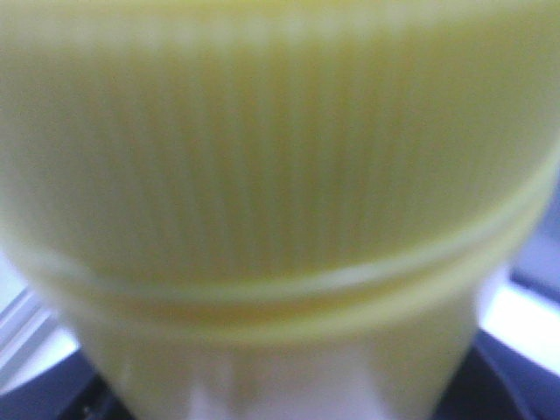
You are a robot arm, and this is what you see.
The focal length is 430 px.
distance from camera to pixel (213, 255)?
around 6.2 centimetres
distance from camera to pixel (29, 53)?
around 5.4 centimetres
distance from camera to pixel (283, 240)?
around 6.2 centimetres
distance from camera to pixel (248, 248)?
around 6.2 centimetres
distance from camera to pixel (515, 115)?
around 8.1 centimetres
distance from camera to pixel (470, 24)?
around 6.1 centimetres
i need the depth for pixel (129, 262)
around 6.2 centimetres
